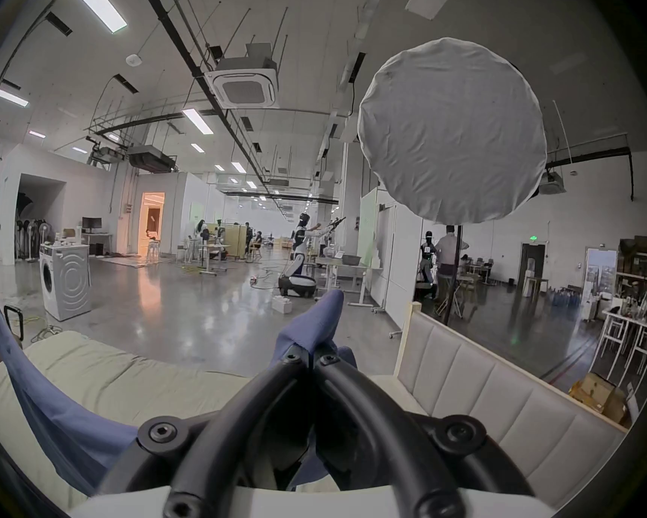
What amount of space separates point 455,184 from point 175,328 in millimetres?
2772

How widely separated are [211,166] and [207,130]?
3.373 metres

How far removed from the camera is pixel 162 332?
1.799 meters

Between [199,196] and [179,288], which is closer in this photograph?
[179,288]

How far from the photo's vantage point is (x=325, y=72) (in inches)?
141.79

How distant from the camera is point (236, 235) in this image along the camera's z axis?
6.484 m

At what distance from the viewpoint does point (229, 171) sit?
685.6 centimetres

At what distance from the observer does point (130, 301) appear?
2.323 m

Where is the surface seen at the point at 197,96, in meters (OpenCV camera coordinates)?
(-2.872, -3.755, 3.406)

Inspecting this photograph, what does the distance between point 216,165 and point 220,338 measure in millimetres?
6912

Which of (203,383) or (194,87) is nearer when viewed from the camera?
(203,383)

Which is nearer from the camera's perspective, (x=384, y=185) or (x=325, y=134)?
(x=384, y=185)

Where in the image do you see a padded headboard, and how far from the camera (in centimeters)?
[478, 387], 45.4 centimeters

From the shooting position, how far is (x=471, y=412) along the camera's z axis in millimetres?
441

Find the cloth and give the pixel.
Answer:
(317, 323)

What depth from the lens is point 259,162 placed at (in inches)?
290.96

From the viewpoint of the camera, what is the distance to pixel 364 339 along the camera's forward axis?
2386 millimetres

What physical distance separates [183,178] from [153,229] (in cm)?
202.9

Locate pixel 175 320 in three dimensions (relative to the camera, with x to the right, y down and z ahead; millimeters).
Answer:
(-1824, 776, 2171)
